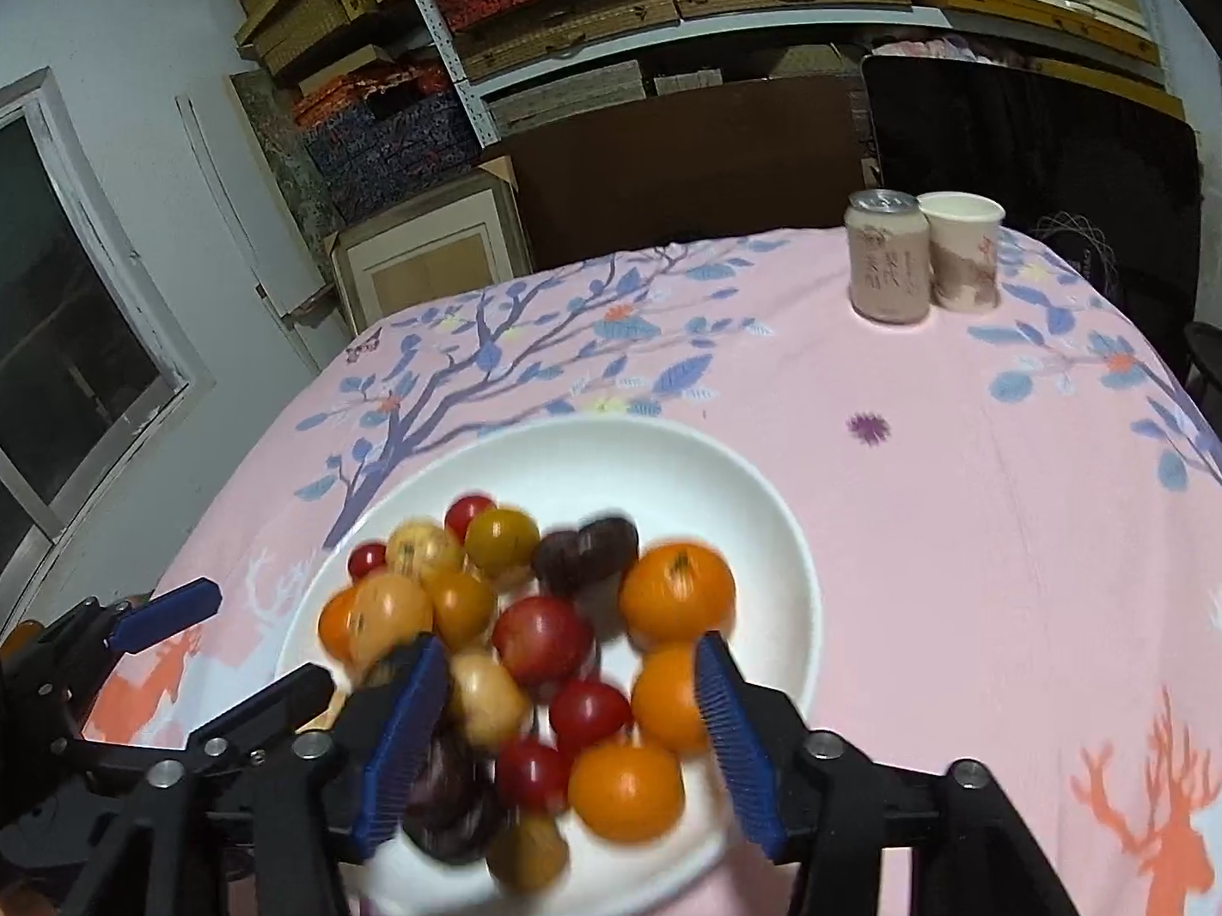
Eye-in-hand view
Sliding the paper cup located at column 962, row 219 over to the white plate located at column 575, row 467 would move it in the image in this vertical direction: down.
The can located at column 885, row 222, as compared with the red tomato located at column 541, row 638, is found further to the right in the image.
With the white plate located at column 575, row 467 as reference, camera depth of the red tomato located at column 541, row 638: closer.
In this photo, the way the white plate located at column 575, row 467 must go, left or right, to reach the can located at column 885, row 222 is right.
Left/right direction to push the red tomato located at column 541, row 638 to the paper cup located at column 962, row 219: right.
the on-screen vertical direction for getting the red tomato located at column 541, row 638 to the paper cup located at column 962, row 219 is up
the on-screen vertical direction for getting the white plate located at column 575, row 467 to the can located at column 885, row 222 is up
